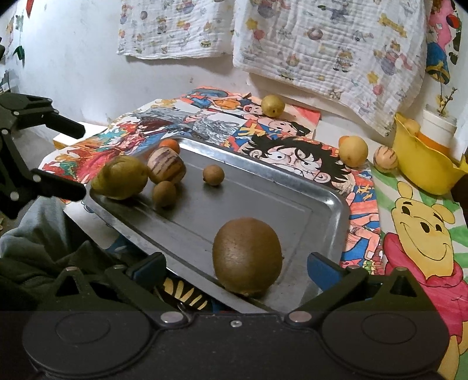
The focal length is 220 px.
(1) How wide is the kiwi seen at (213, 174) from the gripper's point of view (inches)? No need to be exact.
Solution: 1 inch.
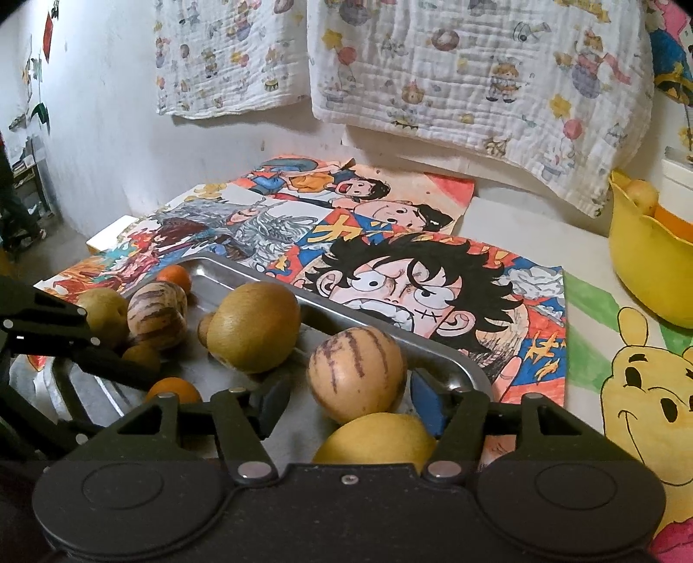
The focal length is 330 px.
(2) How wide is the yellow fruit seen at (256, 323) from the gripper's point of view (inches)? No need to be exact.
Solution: 2 inches.
